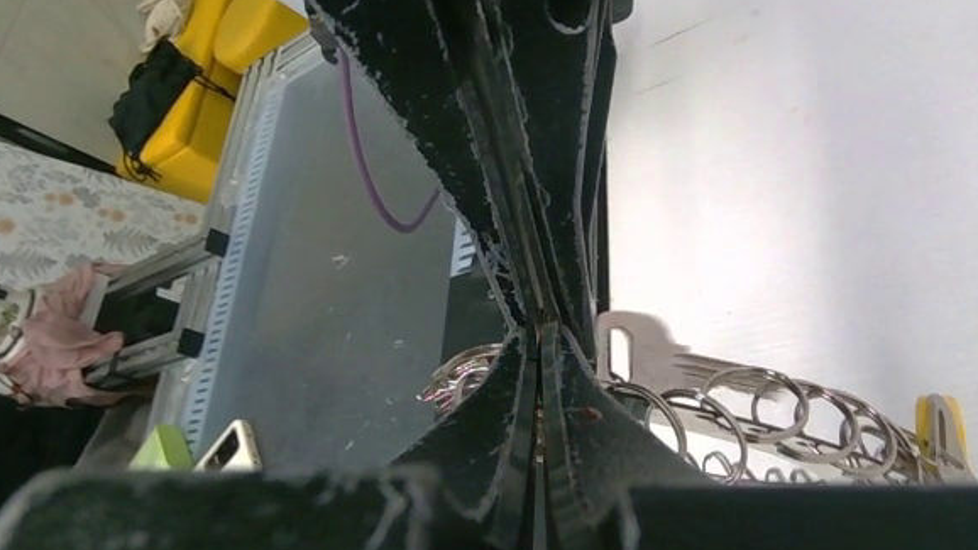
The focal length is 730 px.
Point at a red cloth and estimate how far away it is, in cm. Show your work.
Position in the image: (65, 346)
Edges: (59, 280), (59, 405)
Span in the image = 405 − 280 = 125 px
Actual span ≈ 16.2 cm
Distance = focal length × actual span ÷ span in the image = 730 × 16.2 ÷ 125 = 94.6 cm
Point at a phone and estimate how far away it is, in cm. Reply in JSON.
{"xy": [225, 447], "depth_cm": 68.1}
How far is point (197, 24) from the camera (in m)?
2.488
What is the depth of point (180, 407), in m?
0.781
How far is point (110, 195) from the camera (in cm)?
232.2
